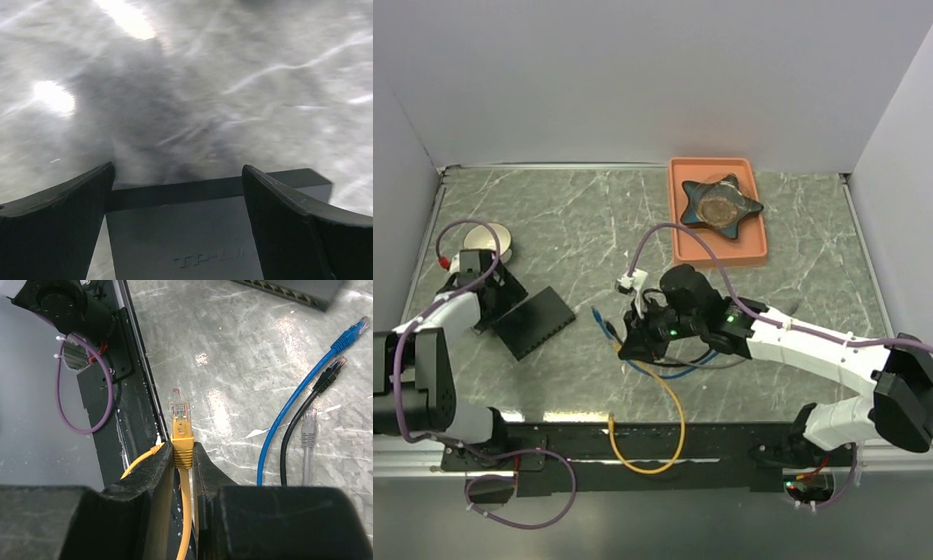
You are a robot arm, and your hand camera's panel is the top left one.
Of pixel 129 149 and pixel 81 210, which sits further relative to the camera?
pixel 129 149

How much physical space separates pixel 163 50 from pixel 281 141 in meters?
0.108

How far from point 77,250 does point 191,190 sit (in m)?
0.079

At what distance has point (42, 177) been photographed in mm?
146

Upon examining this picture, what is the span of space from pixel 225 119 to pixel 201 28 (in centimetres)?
6.0

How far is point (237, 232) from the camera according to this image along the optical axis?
0.528ft

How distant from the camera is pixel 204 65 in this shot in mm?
142

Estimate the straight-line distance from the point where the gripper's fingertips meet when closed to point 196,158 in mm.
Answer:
20

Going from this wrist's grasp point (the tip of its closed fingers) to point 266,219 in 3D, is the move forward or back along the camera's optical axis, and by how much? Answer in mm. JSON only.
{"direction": "back", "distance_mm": 47}

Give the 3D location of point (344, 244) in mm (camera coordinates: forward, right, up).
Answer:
(54, 38, -25)

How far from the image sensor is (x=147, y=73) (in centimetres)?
13.7

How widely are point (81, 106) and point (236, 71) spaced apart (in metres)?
0.098

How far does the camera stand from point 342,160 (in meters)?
0.191

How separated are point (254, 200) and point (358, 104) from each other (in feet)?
0.413

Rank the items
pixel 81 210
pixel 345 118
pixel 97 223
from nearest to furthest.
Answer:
pixel 81 210 → pixel 97 223 → pixel 345 118

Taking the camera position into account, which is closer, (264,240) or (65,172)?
(264,240)

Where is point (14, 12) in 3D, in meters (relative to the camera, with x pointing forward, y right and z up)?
(0.114, -0.086, 0.065)

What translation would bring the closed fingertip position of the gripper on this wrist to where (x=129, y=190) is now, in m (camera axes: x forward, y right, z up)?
(0.009, -0.033, -0.016)

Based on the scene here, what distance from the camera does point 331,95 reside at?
0.550 ft

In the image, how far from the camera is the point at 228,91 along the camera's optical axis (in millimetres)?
150

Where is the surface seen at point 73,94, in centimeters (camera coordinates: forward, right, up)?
(13.3, -6.6, 2.7)

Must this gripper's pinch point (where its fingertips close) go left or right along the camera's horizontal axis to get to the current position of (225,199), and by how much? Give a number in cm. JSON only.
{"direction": "right", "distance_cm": 3.3}

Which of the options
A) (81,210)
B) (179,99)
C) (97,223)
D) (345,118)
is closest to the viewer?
(81,210)

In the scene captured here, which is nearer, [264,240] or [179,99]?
[264,240]

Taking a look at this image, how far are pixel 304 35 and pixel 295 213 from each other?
0.126 m

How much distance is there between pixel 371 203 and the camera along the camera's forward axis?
215 millimetres

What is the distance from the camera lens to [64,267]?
91mm
